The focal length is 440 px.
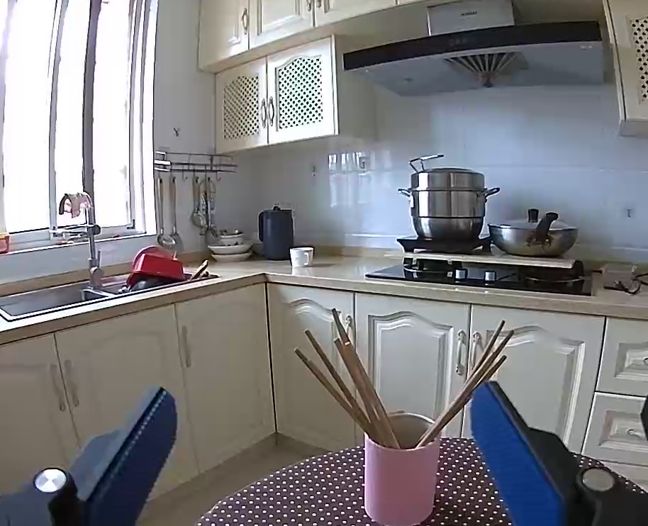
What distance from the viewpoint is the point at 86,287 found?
56.86 inches

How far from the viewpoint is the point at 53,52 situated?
1.41 m

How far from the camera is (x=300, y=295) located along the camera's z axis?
1.52 meters

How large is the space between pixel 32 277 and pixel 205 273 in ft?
2.22

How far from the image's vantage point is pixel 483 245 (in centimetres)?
141.7

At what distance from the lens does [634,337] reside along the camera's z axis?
36.55 inches

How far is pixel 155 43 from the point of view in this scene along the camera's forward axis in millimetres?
1769

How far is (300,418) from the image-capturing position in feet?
5.19

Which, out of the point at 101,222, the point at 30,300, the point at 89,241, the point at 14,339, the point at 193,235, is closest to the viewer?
the point at 14,339

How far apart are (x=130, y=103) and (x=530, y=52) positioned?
167.0 centimetres

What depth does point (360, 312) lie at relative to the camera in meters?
1.39

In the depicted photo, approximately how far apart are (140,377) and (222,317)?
0.36m

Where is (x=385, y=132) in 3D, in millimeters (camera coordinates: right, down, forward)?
(275, -588, 1886)

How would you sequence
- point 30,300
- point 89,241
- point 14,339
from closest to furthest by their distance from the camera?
1. point 14,339
2. point 30,300
3. point 89,241

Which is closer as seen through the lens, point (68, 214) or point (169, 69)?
point (68, 214)

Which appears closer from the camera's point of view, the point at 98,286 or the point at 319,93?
the point at 98,286

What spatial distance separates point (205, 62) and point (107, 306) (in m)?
1.42

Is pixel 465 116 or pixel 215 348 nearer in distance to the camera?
pixel 215 348

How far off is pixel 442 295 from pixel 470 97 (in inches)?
36.22

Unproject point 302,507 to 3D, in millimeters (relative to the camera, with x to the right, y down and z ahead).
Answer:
(-23, 267, 422)

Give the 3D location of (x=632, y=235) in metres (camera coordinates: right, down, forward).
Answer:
(1.152, -0.111, 1.333)

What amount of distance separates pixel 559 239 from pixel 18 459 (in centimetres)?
168.4

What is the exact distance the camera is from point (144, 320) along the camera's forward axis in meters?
1.20
